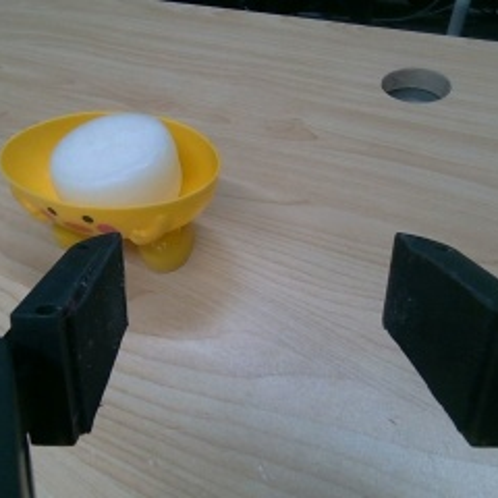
I'd like to know the width of the white rounded block located at (x=119, y=158). In inches, please.
2.5 in
how far is the white rounded block located at (x=119, y=158) from the small yellow duck-faced bowl located at (x=140, y=220) in real life
In inches, please.
1.3 in
